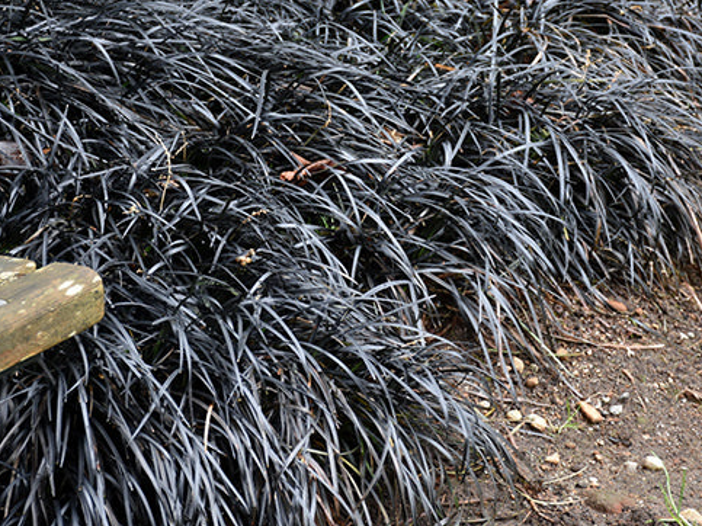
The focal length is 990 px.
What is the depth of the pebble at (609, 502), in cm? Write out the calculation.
Endpoints: (584, 497), (634, 505)
True span ~ 12.2 cm
Span in the image = sqrt((634 - 584)**2 + (505 - 497)**2) = 51 px
Depth = focal length * true span / span in the image = 990 * 12.2 / 51 = 236.8 cm
